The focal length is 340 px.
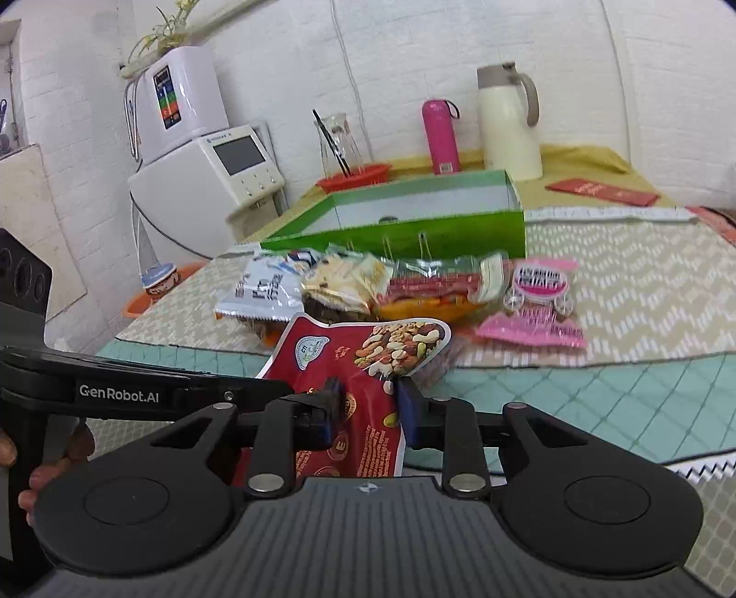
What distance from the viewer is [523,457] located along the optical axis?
0.064 m

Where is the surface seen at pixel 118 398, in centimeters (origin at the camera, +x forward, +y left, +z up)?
(8.4, 7.9, -3.1)

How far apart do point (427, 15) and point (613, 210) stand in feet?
2.027

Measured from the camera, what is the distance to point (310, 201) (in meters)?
0.889

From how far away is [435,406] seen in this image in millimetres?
96

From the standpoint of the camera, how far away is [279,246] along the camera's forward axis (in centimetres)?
36.3

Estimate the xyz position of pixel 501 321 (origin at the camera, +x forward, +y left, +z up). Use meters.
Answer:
(0.227, -0.091, -0.015)

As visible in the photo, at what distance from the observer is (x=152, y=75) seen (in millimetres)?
656

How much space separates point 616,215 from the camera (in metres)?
0.382

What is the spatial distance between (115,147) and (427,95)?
1.023 metres

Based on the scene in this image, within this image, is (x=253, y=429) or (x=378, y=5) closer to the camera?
(x=253, y=429)

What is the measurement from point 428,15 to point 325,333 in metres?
0.813

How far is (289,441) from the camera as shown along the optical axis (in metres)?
0.070

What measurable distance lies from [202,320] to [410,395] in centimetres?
36.6

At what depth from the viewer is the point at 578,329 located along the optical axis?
0.670 ft

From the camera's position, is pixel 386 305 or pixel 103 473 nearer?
pixel 103 473

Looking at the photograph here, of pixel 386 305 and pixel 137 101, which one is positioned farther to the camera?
pixel 137 101

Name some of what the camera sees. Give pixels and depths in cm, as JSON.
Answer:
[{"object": "green box", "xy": [414, 230], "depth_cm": 30.7}, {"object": "red nut packet", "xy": [368, 354], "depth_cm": 15.9}]
